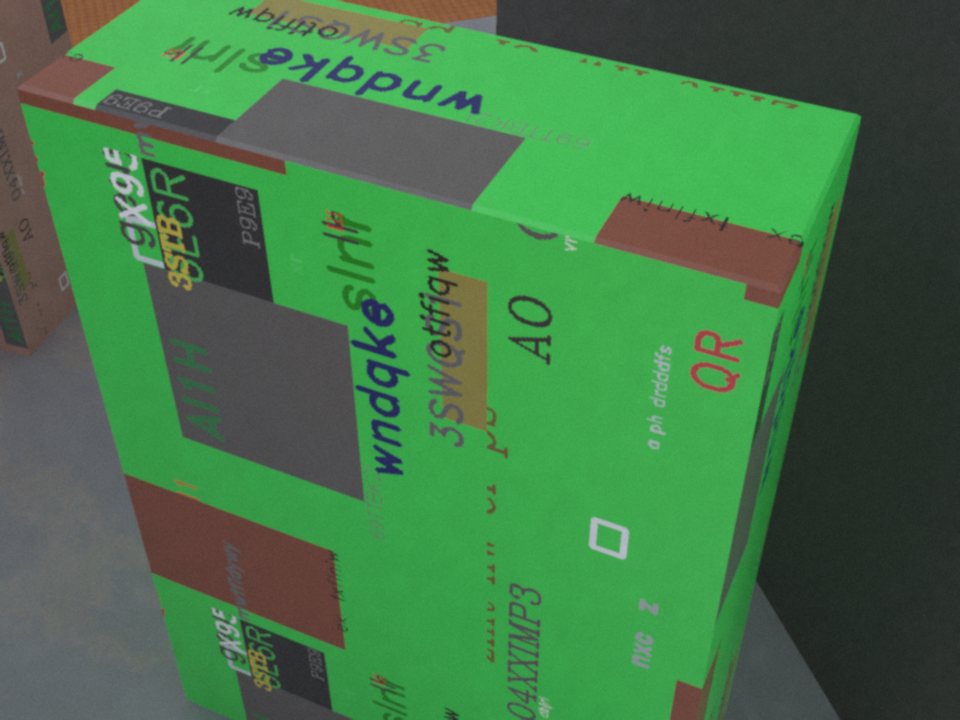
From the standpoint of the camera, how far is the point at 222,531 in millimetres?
312

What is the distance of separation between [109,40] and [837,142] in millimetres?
143

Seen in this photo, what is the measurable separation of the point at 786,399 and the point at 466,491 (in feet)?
0.222

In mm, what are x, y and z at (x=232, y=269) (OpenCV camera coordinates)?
(-48, -18, 249)

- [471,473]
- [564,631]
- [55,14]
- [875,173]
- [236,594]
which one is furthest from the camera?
[55,14]

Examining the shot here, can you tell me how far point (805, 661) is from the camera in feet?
1.285

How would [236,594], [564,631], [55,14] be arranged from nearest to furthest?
[564,631], [236,594], [55,14]

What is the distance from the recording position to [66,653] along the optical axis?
1.295ft

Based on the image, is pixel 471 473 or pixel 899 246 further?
pixel 899 246

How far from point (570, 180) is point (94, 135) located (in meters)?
0.092

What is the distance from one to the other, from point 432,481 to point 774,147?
96mm

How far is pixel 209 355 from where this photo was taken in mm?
270

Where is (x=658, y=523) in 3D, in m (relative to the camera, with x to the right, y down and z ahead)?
(0.034, 0.031, 0.242)

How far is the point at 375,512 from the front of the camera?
27.9 cm

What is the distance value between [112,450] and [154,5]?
0.230 meters

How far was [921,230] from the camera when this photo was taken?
0.285 meters

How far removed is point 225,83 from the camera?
0.796ft

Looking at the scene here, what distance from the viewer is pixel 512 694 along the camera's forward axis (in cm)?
30.2

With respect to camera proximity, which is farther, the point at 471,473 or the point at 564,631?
the point at 564,631

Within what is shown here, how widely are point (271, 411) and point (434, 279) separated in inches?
2.51

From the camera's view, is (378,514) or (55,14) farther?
(55,14)

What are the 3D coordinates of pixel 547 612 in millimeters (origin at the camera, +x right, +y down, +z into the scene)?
(15, 55, 275)

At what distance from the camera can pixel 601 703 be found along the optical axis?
0.288m
